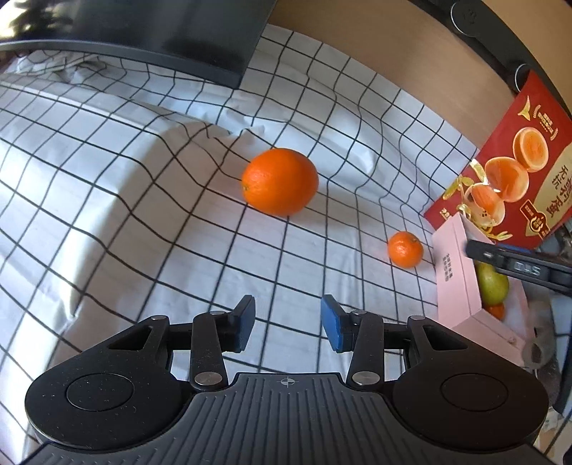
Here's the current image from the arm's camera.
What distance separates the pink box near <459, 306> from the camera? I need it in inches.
The camera is 10.3 in from the pink box near <459, 306>.

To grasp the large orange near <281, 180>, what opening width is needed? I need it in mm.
70 mm wide.

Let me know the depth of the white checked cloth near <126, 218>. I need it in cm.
Depth: 18.6 cm.

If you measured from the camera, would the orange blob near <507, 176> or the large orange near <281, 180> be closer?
Should be the large orange.

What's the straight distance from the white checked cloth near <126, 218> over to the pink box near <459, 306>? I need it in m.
Just about 0.356 m.

